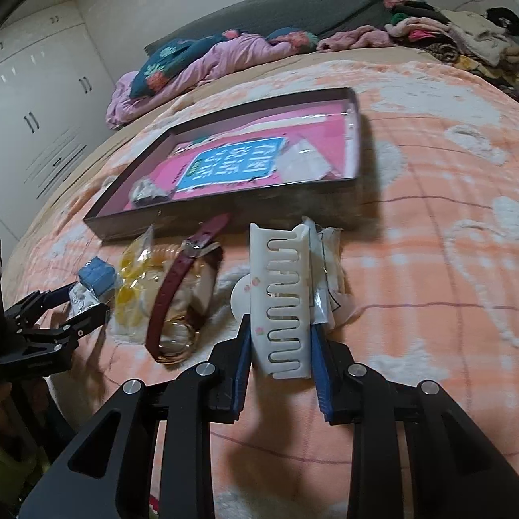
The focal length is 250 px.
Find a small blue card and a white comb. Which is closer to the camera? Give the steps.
Small blue card: pixel (244, 161), depth ≈ 24.5 cm
White comb: pixel (279, 254), depth ≈ 11.3 cm
Depths: 11.3 < 24.5
Closer: white comb
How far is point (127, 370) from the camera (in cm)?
14.2
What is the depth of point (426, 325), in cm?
10.6
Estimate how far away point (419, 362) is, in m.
0.096
